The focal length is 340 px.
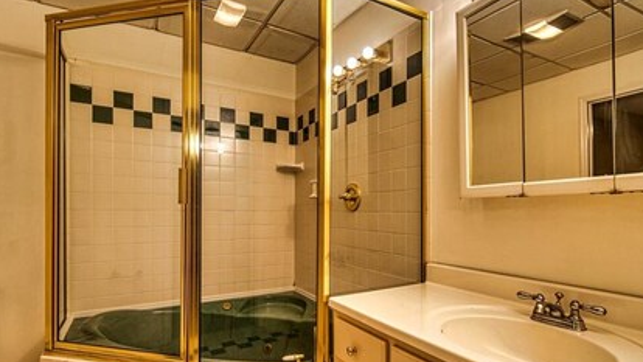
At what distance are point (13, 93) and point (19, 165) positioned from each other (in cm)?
39

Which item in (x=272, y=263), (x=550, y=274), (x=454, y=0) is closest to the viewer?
(x=550, y=274)

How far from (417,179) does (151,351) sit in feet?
4.66

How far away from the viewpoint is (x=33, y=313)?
196 centimetres

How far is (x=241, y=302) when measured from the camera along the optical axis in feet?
6.93

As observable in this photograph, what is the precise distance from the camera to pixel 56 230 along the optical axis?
1.69m

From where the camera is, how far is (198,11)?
1.61 m

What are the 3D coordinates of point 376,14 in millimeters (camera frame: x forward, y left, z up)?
(1682, -271, 771)

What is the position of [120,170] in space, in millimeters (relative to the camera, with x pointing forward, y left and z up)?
(2208, 1232, 50)

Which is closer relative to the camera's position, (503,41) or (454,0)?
(503,41)

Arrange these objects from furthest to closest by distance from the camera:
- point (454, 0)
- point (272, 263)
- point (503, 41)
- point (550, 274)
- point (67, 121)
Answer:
point (272, 263)
point (67, 121)
point (454, 0)
point (503, 41)
point (550, 274)

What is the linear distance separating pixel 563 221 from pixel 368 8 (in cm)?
124

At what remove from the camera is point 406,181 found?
5.24ft

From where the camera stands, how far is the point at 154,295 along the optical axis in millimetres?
2081

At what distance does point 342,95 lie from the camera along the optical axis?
5.12 feet

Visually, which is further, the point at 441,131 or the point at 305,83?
the point at 305,83

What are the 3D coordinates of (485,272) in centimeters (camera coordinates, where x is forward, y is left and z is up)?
(120, -62, -35)

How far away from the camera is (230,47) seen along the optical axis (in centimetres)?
228

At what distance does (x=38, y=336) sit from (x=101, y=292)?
1.27 feet

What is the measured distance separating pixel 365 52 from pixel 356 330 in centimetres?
134

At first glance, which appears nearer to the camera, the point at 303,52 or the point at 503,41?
the point at 503,41

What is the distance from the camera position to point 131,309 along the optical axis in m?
2.04

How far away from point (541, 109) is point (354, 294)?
91 centimetres
